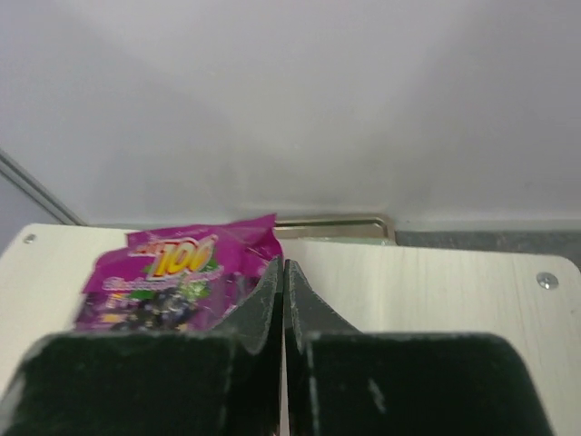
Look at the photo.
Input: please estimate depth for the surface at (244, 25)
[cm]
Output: Around 43.5 cm
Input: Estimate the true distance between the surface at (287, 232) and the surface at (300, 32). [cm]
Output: Around 40.2 cm
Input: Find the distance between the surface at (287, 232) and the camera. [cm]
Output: Around 74.2 cm
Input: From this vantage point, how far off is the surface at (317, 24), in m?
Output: Around 0.421 m
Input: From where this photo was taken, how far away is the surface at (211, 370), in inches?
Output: Around 1.3 in
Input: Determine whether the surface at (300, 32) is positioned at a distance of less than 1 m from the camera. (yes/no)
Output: Yes
